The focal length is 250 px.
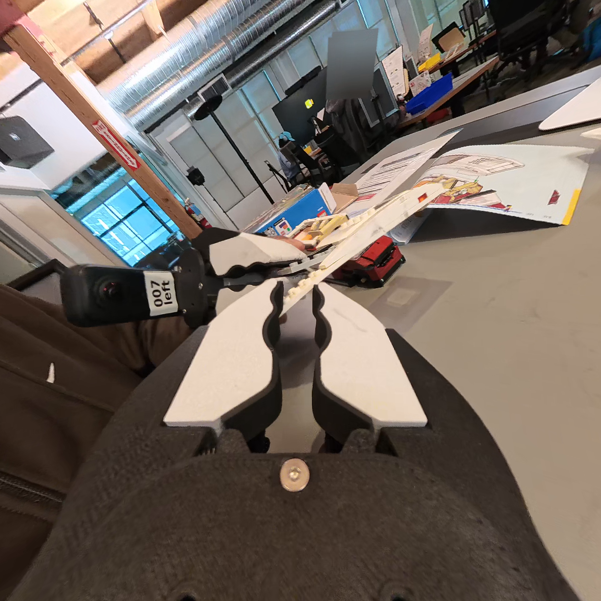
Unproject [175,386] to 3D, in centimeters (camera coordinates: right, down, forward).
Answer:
(-3.6, 2.5, 7.2)

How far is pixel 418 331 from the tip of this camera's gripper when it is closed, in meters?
0.122

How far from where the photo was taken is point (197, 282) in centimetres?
21.8

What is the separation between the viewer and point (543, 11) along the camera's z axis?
2.425 metres

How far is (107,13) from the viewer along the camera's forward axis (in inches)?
119.47

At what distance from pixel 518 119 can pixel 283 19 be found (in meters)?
6.073

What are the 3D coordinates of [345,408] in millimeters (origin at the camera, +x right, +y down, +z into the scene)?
(12, 29, 67)

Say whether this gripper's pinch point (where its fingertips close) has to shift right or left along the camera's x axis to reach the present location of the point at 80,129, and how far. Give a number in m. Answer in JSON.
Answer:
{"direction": "left", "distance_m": 2.821}

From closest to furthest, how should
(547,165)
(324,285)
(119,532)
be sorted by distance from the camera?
(119,532), (324,285), (547,165)

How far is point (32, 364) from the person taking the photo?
0.235m

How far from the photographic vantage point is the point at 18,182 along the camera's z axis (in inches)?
115.32

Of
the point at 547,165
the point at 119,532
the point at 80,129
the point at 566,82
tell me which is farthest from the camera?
the point at 80,129

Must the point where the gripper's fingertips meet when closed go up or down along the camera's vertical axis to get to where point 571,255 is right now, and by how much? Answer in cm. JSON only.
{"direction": "up", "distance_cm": 2.3}

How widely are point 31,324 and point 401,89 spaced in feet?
11.031

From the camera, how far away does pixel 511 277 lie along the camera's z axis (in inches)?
7.66

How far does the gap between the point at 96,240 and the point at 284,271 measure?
4572mm

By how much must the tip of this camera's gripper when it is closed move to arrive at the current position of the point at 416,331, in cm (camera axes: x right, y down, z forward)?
(9.7, 3.4, 6.5)

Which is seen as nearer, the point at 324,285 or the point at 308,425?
the point at 324,285

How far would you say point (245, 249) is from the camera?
0.175 m

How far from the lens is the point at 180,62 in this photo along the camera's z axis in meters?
3.732

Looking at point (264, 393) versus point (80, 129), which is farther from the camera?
point (80, 129)

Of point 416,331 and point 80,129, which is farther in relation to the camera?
point 80,129

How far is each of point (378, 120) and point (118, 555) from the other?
2.382 metres

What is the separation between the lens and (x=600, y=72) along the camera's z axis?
35.8cm

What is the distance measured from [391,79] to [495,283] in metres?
3.359

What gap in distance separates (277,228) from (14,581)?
539 millimetres

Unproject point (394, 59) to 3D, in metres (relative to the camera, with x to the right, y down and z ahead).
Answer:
(0.941, -2.408, 2.514)
